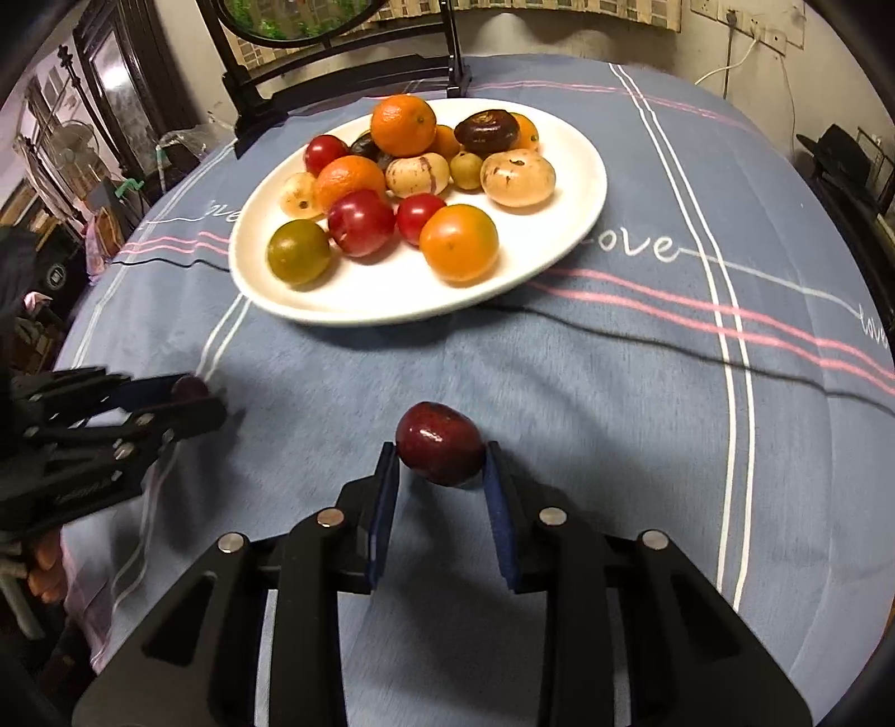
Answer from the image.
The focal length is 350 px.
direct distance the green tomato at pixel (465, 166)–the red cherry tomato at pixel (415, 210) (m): 0.06
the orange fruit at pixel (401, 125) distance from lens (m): 0.17
